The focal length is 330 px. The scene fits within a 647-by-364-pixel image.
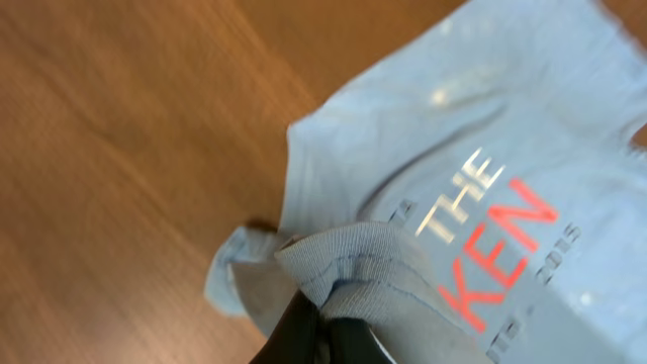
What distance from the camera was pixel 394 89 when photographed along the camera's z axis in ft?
1.025

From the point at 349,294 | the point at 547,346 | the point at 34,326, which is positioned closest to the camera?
the point at 349,294

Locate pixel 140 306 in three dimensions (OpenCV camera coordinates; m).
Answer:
(-0.157, 0.106, 0.277)

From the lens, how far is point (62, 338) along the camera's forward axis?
0.888 ft

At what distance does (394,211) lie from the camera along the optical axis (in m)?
0.299

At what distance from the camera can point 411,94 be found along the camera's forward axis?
313 mm

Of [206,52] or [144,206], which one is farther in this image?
[206,52]

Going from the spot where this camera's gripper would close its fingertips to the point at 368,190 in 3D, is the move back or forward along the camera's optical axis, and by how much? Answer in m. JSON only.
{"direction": "forward", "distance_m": 0.205}

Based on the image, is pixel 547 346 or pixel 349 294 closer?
pixel 349 294

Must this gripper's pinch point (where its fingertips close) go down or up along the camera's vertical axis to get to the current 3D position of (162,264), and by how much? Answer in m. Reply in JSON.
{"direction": "down", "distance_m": 0.037}

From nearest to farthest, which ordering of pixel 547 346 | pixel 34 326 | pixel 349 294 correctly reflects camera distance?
pixel 349 294 < pixel 34 326 < pixel 547 346

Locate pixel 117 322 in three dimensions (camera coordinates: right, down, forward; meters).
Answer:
(-0.175, 0.118, 0.275)

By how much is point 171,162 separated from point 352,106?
0.564 feet

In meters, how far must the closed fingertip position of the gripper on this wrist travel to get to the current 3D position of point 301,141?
0.219

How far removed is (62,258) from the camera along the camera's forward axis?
278mm

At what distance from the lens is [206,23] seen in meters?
0.310

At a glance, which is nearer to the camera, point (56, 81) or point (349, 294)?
point (349, 294)

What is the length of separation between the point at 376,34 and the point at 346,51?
1.37 inches

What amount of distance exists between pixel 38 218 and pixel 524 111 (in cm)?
45.4

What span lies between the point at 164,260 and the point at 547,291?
344 mm

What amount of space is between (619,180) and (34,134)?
1.785ft

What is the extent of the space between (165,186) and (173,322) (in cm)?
11.6

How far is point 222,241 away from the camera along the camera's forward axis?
0.288 metres

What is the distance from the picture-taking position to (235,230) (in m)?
0.289

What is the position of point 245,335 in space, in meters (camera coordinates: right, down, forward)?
(-0.068, 0.130, 0.279)

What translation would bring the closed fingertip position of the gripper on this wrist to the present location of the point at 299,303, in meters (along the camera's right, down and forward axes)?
(-0.005, -0.005, -0.018)

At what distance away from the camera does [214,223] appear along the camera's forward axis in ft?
0.948
